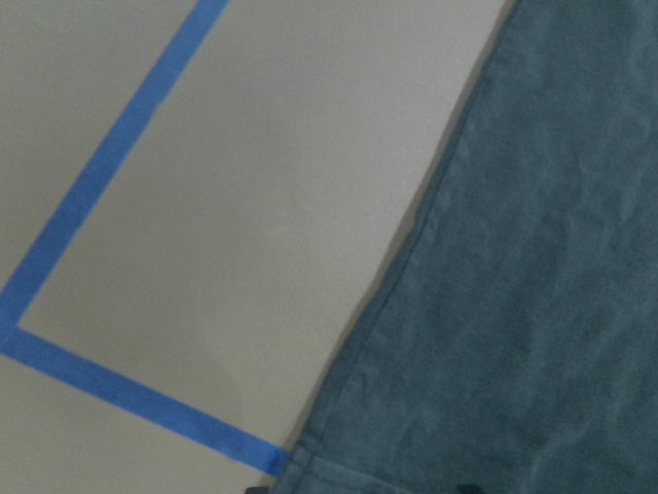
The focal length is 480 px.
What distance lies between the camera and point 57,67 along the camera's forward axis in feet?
0.584

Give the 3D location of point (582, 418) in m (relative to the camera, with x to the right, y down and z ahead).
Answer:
(0.108, 0.072, 0.204)

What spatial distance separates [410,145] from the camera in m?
0.206

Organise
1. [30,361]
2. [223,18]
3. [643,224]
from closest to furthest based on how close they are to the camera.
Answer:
[30,361]
[223,18]
[643,224]

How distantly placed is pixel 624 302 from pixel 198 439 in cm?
19.2

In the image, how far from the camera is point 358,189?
19.8 cm

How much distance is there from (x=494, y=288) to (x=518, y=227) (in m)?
0.030

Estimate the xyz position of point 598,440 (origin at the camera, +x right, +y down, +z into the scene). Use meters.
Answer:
(0.116, 0.082, 0.205)

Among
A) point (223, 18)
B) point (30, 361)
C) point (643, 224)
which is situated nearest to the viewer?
point (30, 361)

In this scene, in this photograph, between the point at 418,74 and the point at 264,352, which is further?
the point at 418,74

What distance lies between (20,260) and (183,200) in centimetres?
5.9

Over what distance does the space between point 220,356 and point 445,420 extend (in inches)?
3.67

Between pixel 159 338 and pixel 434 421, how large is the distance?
4.38 inches

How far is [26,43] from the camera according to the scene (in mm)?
177

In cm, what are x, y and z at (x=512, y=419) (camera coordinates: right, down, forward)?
(7.6, 7.0, 19.8)

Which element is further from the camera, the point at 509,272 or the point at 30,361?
the point at 509,272

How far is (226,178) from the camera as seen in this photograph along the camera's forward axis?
0.612 ft

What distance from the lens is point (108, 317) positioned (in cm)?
17.1

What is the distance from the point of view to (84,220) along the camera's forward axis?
0.568ft

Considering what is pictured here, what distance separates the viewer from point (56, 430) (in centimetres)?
16.2

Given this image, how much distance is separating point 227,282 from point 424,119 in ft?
0.359

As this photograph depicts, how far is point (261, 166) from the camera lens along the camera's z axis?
19.0cm
